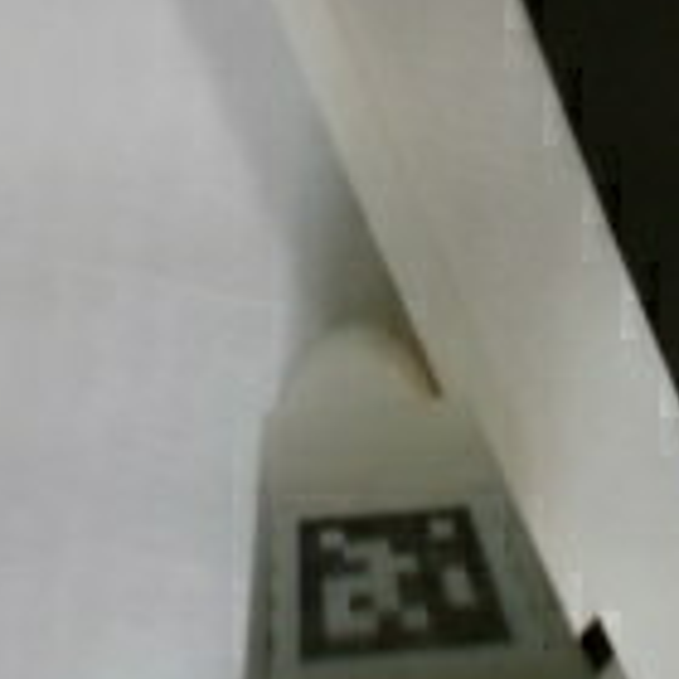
Between the spot at 501,278 and the spot at 41,181, what's the distance?
A. 0.079m
B. 0.047m
A.
Estimate the distance that separates the spot at 298,26 and the spot at 453,118.
A. 0.034m
B. 0.076m
C. 0.051m
D. 0.023m
D.
Measure the straight-line distance from the spot at 497,380 to the spot at 395,366.
A. 0.023m
B. 0.040m
A.
the spot at 298,26 further than 0.05m from cam
A. Yes
B. No
A.
What's the range from the camera to the spot at 453,118?
A. 0.052m
B. 0.107m
C. 0.220m
B.
what depth is the spot at 312,322 at
A. 0.086m
B. 0.136m
B.
